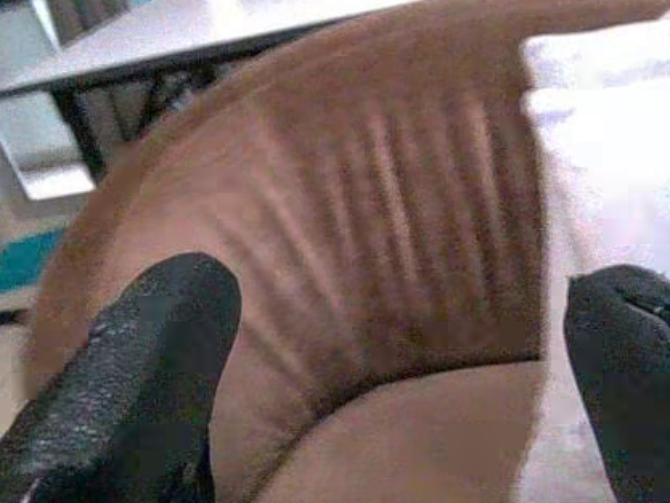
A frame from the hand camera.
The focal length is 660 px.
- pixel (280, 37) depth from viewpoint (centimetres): 81.4
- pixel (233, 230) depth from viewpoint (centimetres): 64.4
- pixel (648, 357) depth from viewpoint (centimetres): 7.7
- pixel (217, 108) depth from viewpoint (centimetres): 68.8
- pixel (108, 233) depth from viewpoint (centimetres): 60.0
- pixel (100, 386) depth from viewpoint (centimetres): 6.6
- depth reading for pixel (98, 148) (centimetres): 97.9
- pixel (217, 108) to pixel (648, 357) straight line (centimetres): 65.2
